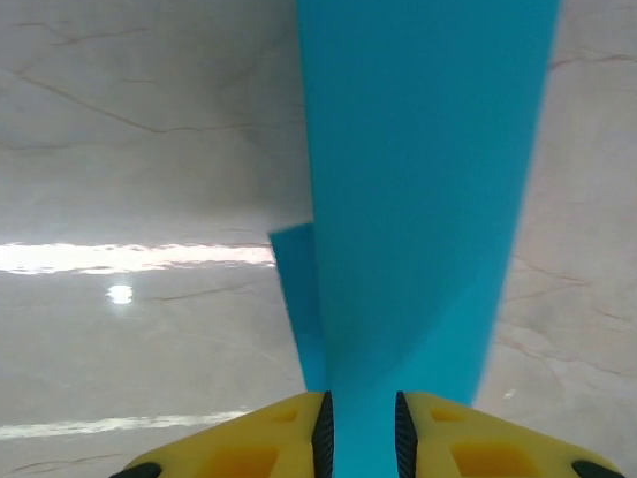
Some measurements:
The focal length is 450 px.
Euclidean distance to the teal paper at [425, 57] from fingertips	4 in.
